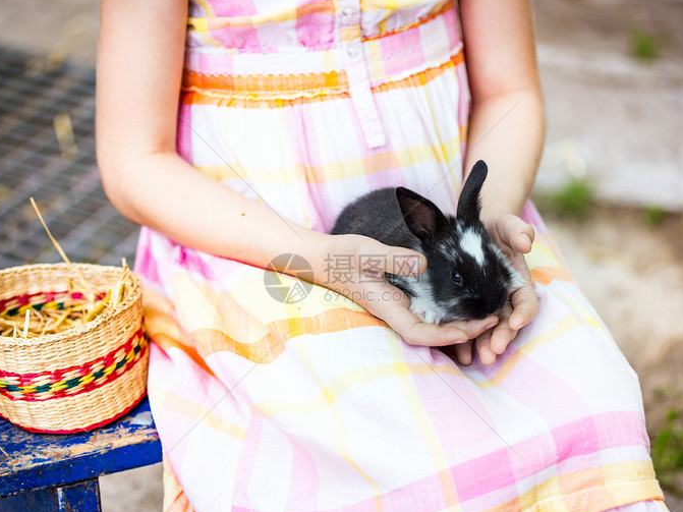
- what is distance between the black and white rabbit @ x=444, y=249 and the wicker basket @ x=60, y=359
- 30.2 cm.
